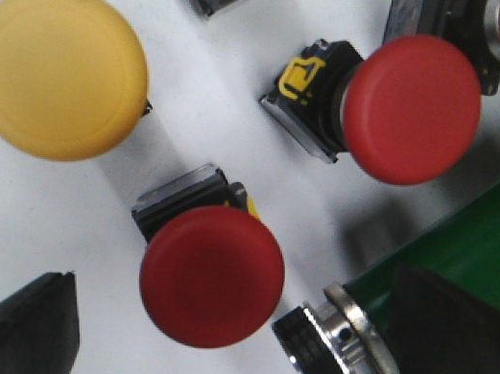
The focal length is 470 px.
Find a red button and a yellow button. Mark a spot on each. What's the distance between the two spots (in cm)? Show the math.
Red button: pixel (212, 267), depth ≈ 12.1 cm
Yellow button: pixel (59, 70), depth ≈ 10.3 cm
Offset in the image plane ≈ 5.6 cm
Depth offset = 12.1 - 10.3 = 1.8 cm
Straight-line distance = sqrt(offset in the image plane^2 + depth offset^2) = sqrt(5.6^2 + 1.8^2) = 5.9 cm
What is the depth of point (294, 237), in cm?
20.5
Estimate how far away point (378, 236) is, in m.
0.21
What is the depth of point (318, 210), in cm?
20.4
